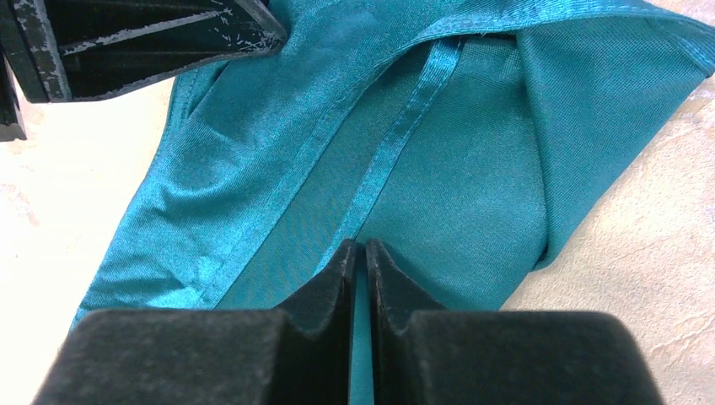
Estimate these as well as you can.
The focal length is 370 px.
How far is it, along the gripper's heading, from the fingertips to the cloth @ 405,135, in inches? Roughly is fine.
Approximately 1 in.

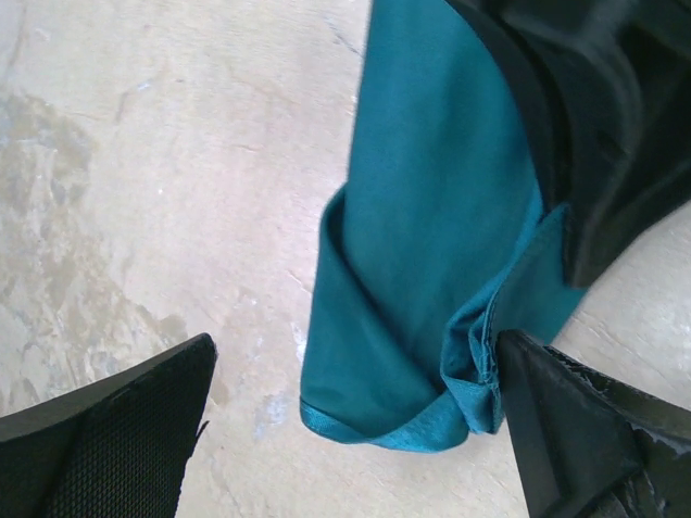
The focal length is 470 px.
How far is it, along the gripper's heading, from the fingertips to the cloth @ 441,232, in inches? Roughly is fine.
Approximately 2 in.

